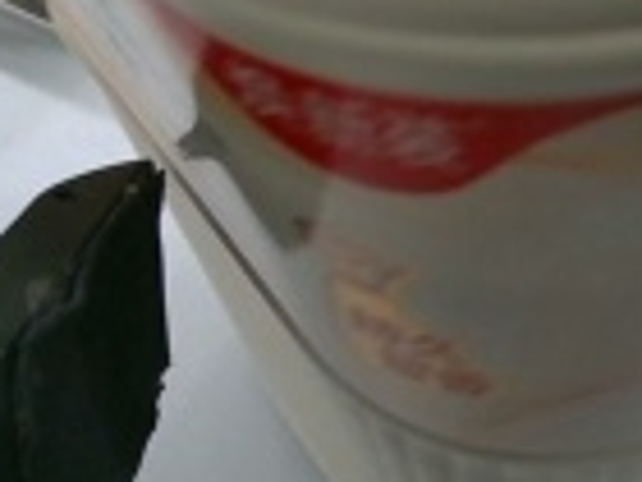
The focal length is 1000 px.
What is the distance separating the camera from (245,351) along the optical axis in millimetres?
219

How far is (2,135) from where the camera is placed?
26.0 cm

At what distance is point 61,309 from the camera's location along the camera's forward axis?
3.05 inches

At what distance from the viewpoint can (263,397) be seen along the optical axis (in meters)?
0.213

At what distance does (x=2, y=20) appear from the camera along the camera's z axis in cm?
28.1

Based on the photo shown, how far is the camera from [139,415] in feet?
0.300

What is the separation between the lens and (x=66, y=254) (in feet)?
0.274

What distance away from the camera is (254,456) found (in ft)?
0.679

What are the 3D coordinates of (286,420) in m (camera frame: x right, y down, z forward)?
(-0.006, 0.034, 0.195)

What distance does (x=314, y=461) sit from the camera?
201 millimetres
